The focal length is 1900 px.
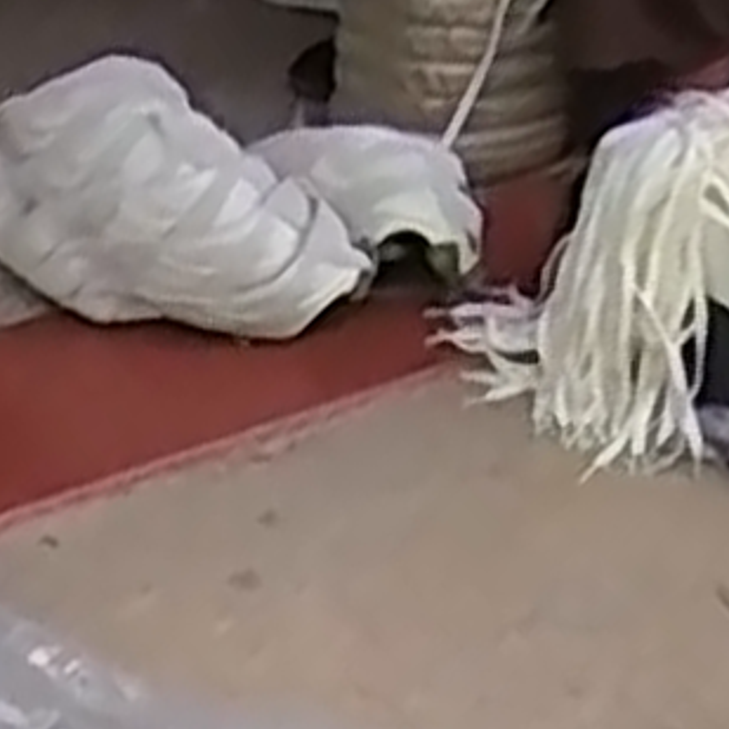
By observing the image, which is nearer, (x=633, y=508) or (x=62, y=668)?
(x=62, y=668)

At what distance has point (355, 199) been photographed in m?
1.425

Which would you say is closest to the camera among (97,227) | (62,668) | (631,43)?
(62,668)

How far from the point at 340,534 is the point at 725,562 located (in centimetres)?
27.3

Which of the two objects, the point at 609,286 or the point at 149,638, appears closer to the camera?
the point at 149,638

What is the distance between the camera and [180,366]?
1.372 metres

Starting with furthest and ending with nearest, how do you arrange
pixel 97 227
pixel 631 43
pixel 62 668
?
pixel 631 43
pixel 97 227
pixel 62 668

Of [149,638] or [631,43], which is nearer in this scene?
[149,638]

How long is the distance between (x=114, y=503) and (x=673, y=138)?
470mm

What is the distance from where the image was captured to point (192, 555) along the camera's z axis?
1.190 meters

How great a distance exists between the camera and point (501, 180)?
5.632ft

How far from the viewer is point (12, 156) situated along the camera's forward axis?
1.412 meters

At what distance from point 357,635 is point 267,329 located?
0.295 m

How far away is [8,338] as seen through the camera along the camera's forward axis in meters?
1.337

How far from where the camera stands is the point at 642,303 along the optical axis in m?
1.341

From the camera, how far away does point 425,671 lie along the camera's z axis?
1.166m

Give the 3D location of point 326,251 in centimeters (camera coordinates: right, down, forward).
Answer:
(-2.7, -8.1, 135.7)

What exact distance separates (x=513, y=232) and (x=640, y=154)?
424mm

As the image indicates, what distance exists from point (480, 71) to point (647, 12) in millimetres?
156

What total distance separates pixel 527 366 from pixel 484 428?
62 mm

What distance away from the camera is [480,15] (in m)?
1.565

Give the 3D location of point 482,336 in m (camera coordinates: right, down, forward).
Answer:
(0.088, -0.022, 1.425)

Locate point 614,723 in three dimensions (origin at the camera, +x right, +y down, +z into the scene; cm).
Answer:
(14.9, 21.5, 116.9)
